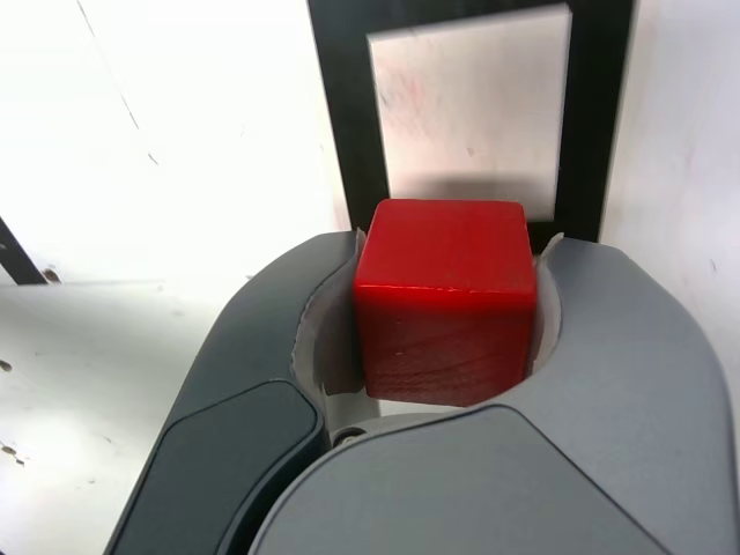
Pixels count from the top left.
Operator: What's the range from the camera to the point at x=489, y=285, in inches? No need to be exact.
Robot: 4 inches.
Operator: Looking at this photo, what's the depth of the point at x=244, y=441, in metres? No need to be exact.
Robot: 0.07 metres.
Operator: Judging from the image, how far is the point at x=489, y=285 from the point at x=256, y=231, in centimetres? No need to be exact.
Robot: 13 centimetres.
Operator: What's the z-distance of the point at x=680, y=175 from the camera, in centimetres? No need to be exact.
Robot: 16 centimetres.
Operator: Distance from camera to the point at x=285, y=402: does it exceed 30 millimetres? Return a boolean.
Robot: True
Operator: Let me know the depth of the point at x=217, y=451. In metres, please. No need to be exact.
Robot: 0.07 metres.
